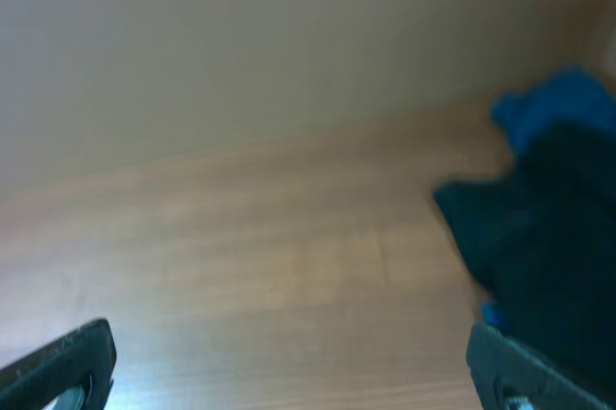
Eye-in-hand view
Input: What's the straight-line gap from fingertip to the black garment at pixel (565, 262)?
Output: 390 mm.
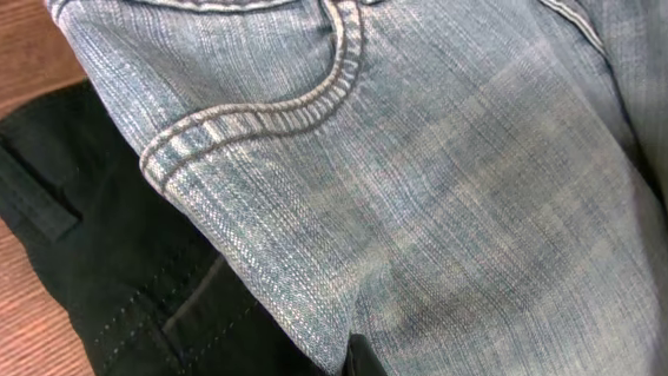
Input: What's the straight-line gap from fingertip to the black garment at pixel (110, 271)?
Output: 88 mm.
